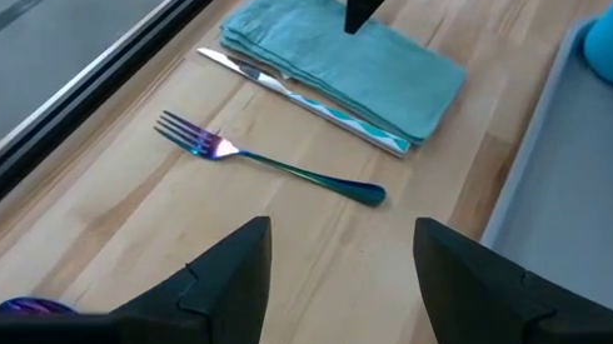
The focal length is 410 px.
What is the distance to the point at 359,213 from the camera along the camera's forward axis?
33.8cm

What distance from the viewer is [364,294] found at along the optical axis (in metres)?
0.305

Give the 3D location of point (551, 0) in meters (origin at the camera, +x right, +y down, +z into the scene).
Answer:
(0.302, -0.212, 0.490)

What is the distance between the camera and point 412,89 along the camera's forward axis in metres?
0.401

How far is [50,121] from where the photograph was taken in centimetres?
35.3

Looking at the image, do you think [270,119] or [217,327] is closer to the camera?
[217,327]

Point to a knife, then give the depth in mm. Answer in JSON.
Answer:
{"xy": [265, 80], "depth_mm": 400}

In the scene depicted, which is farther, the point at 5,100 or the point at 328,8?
the point at 5,100

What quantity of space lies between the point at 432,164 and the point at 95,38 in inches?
64.75

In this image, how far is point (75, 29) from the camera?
1622mm

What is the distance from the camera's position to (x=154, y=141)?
0.360 metres

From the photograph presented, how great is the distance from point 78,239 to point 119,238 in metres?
0.031

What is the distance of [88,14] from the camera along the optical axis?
65.71 inches

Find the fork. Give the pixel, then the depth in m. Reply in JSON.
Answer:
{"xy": [357, 190], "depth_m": 0.345}

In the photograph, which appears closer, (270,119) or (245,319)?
(245,319)

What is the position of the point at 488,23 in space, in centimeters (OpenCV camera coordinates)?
(21.1, -17.3, 46.3)

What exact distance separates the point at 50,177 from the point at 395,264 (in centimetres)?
29.1

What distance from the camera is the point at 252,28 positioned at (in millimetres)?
426

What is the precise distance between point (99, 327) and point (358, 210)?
311 mm
